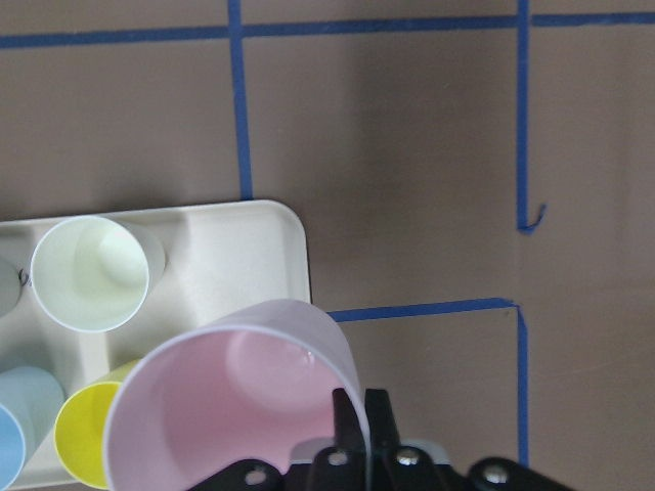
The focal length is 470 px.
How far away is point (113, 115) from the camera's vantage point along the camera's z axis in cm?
38.1

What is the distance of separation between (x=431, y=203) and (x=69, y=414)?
0.322 m

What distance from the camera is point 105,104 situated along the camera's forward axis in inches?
14.94

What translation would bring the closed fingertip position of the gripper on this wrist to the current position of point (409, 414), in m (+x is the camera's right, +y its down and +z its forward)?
(0.060, 0.095, 0.272)

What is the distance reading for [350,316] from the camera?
417 mm

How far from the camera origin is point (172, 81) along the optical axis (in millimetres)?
382

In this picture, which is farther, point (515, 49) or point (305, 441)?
point (515, 49)

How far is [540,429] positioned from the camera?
1.461 feet

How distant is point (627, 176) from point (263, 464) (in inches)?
17.30

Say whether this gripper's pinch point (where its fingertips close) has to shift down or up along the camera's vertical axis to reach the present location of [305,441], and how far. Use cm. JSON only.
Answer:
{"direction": "down", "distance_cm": 2.5}

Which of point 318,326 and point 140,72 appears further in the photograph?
point 140,72

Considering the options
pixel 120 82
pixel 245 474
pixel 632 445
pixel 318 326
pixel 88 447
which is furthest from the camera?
pixel 632 445

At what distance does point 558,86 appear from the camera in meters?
0.409

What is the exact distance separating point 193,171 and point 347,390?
29.9 centimetres

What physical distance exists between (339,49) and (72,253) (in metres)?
0.261

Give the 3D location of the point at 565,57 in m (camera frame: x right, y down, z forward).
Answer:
(0.202, -0.163, 0.407)

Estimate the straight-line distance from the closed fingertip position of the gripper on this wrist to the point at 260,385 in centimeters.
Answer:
6.8

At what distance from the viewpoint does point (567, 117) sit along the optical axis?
413mm

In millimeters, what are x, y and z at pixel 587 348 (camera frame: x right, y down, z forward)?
(240, 94, 440)

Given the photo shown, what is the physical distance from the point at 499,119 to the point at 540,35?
0.078 metres

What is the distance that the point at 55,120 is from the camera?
0.378m

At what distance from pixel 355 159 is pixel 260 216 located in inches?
3.69

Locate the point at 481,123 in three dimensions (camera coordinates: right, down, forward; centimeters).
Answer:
(13.0, -10.7, 40.8)

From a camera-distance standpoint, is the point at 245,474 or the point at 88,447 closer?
the point at 245,474

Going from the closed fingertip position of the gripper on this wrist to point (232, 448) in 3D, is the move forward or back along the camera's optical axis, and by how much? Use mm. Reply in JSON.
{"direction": "forward", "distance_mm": 39}

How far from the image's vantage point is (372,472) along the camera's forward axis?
12.3 cm

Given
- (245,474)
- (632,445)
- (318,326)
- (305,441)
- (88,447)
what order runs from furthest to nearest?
(632,445)
(88,447)
(305,441)
(318,326)
(245,474)
